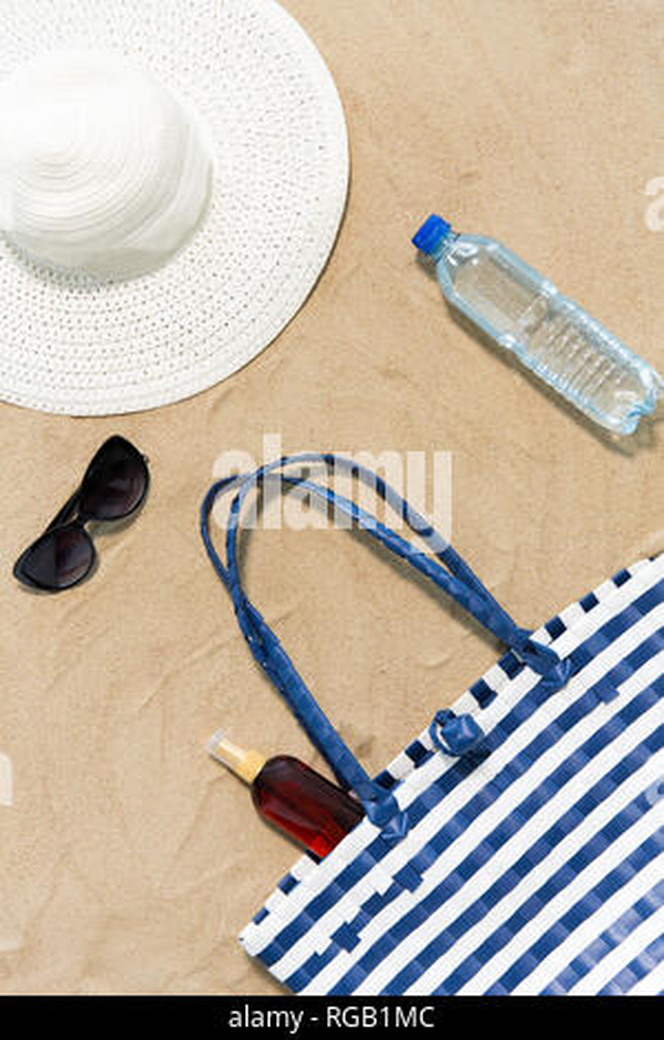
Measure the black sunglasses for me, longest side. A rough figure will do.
14 centimeters
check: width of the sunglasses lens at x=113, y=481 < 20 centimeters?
yes
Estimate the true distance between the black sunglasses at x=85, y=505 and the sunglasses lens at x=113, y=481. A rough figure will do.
3 centimeters
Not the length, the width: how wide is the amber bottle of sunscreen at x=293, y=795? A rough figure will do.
5 centimeters
